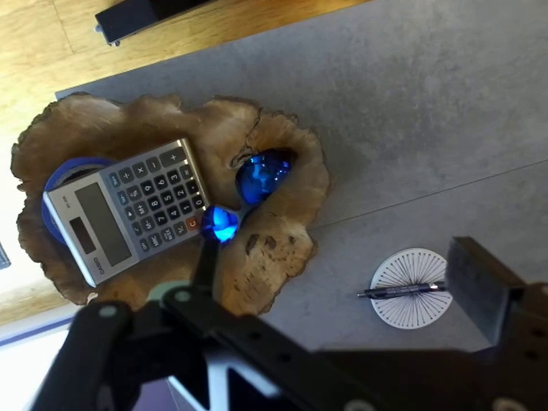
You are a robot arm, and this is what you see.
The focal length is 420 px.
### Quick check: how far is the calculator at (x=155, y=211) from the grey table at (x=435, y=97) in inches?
13.0 inches

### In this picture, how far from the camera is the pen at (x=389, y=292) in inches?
20.0 inches

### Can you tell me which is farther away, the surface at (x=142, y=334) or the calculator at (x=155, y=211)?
the calculator at (x=155, y=211)

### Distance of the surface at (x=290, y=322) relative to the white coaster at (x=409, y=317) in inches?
5.7 inches

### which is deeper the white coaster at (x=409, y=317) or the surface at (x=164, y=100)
the white coaster at (x=409, y=317)

